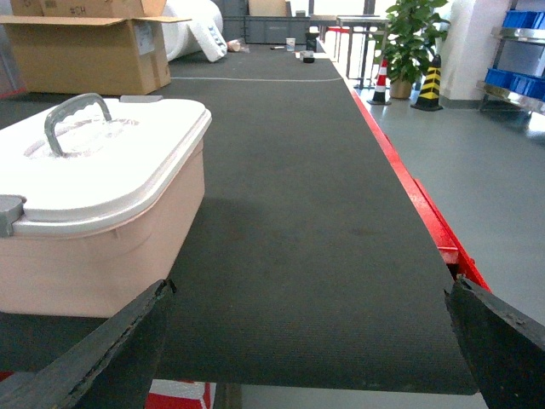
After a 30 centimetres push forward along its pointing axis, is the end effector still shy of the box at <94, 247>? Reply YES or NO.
NO.
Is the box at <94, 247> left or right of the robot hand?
left
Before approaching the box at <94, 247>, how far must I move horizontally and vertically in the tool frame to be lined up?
16.2 centimetres to the left; 9.5 centimetres down.
